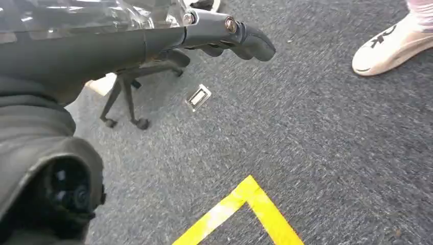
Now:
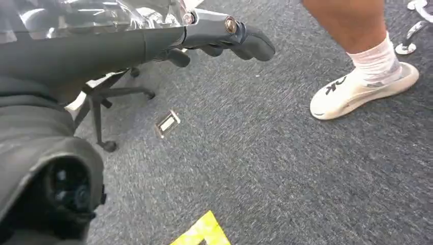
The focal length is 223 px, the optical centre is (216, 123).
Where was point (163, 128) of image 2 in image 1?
[193, 102]
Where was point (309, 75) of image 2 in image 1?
[348, 33]
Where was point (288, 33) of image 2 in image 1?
out of view
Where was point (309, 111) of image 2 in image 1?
[351, 69]
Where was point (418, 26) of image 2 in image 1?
out of view
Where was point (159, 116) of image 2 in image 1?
[188, 91]
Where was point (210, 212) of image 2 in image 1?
[250, 176]
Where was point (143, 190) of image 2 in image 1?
[179, 161]
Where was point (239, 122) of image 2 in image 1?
[273, 88]
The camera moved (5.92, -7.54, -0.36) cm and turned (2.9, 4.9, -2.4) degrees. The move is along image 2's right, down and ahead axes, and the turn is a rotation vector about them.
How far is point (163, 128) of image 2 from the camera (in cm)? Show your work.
Match in image 1: (193, 102)
Lens distortion: small
Without the rotation = (193, 102) rotated by (-2.9, -4.9, 2.4) degrees = (174, 112)
Disparity in y = 112 - 128 = -16 px
Pixels from centre = 112 - 123 = -11 px
Depth = (focal length * move down - pixels from centre * move ahead) / disparity = (223 * (-7.54) - (-11) * (-0.36)) / (-16) = (-1681.42 - 3.96) / (-16) = -1685.38 / (-16) = 105.3 cm
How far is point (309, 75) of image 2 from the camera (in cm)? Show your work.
Match in image 1: (348, 33)
Lens distortion: small
Without the rotation = (348, 33) rotated by (-2.9, -4.9, 2.4) degrees = (325, 54)
Disparity in y = 54 - 75 = -21 px
Pixels from centre = 54 - 123 = -69 px
Depth = (focal length * move down - pixels from centre * move ahead) / disparity = (223 * (-7.54) - (-69) * (-0.36)) / (-21) = (-1681.42 - 24.84) / (-21) = -1706.26 / (-21) = 81.3 cm
